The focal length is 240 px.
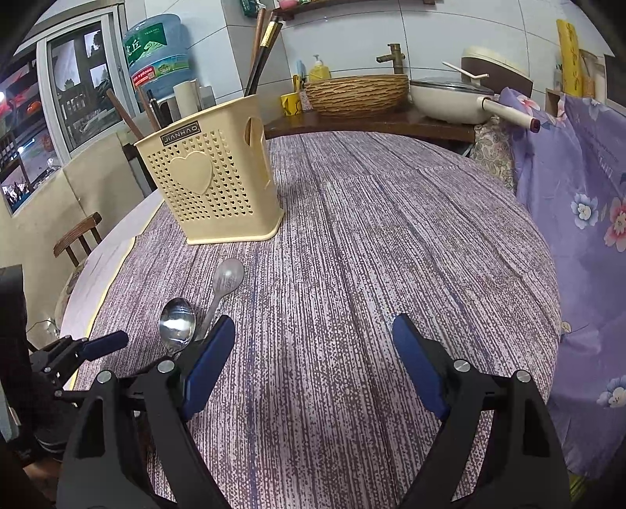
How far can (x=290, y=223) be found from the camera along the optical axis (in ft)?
0.920

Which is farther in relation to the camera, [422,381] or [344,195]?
[344,195]

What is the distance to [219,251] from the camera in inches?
10.53

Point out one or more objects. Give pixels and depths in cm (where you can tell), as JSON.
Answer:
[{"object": "holder", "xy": [213, 180], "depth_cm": 22.2}, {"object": "flowered purple cloth", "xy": [579, 204]}, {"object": "basket", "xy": [356, 94], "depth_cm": 60.5}]

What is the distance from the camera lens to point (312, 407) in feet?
0.422

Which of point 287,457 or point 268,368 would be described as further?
point 268,368

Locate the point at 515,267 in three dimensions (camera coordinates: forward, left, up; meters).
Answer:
(0.170, -0.193, -0.014)

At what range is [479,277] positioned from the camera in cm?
17.4

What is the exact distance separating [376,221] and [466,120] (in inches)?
21.64

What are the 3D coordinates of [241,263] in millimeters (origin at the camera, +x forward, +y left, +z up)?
(223, 69, -10)

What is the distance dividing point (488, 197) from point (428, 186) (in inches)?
3.51

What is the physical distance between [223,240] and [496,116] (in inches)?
27.00

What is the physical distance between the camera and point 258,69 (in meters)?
0.185

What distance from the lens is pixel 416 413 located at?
11.2cm

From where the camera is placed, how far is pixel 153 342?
182 millimetres

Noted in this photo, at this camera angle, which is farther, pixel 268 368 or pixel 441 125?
pixel 441 125

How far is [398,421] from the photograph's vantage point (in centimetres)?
11.1

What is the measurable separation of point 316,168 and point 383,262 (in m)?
0.252
